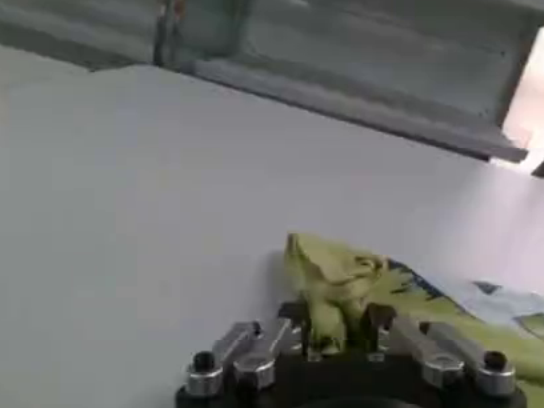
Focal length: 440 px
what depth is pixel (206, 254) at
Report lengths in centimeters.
26.1 cm
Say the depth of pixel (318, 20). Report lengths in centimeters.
140.6 cm
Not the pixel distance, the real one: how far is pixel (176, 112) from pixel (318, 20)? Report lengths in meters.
1.058 m
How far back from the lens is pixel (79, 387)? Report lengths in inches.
6.6 in
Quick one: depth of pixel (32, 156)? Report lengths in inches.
12.8 in
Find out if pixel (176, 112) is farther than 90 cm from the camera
No
